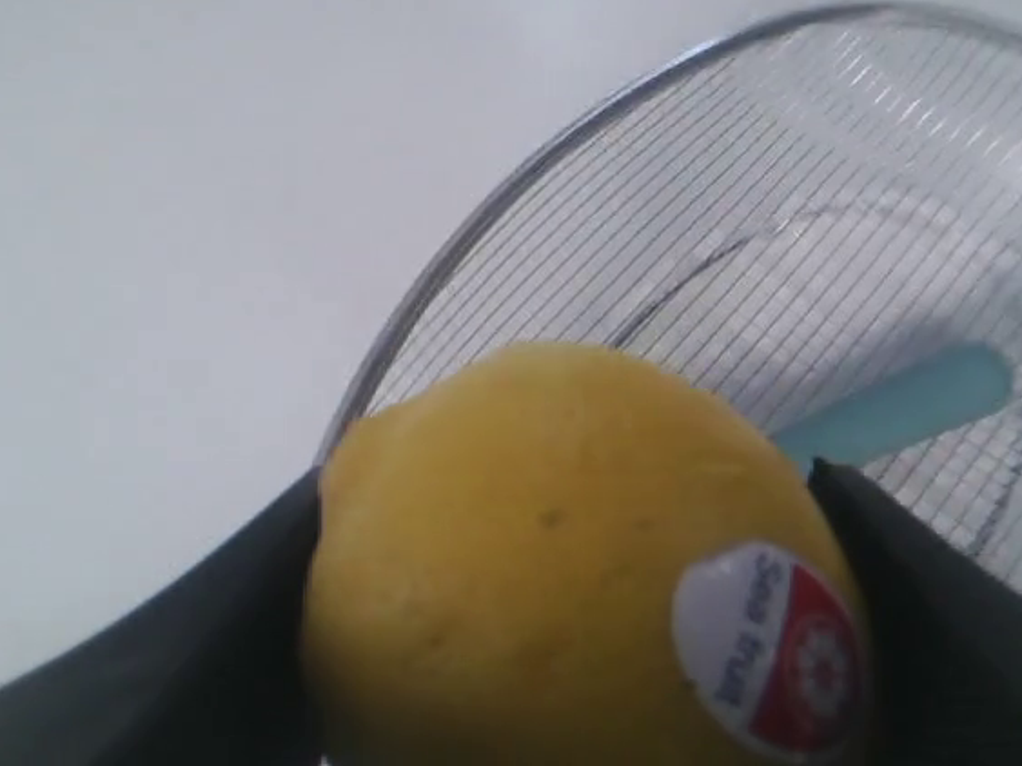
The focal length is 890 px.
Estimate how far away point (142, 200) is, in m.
0.332
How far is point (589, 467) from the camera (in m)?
0.085
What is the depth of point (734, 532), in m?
0.084
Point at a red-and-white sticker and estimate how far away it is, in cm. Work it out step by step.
Position in the image: (765, 638)
Edges: (688, 569), (850, 730)
Span in the image = √((850 − 688)² + (730 − 569)²) = 228 px
Actual span ≈ 2.1 cm
Distance from the camera = focal length × actual span ÷ span in the image = 890 × 2.1 ÷ 228 = 8.2 cm
